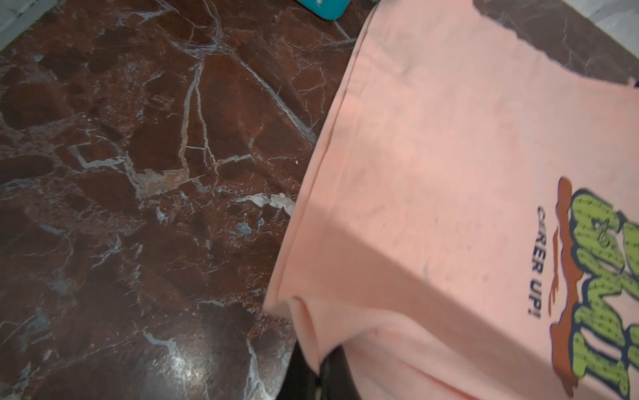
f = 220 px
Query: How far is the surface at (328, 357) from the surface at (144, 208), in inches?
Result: ~6.2 inches.
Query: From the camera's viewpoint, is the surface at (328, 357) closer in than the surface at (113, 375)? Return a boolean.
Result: True
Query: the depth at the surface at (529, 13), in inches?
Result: ~12.5 inches.
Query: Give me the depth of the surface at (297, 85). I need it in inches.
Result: ~8.0 inches.
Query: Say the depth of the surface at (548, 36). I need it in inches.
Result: ~12.4 inches.
